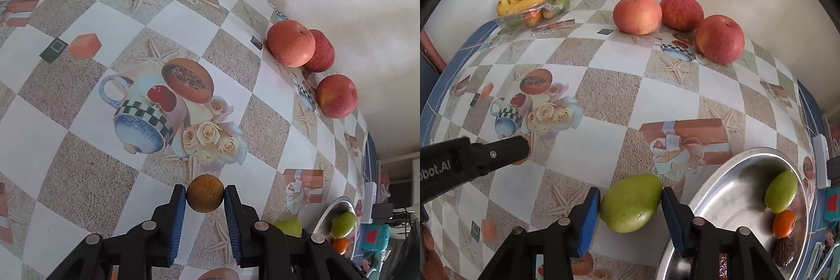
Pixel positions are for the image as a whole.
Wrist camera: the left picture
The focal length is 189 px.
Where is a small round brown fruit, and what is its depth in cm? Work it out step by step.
Location: (205, 193)
Endpoints: (205, 174), (205, 213)
Size in pixels = 213 − 174 = 39 px
Actual size ≈ 2.6 cm
Depth = focal length × actual size ÷ size in pixels = 189 × 2.6 ÷ 39 = 12.6 cm
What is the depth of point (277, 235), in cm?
6.7
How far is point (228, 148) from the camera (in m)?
0.18
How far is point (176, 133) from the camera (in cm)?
15.6
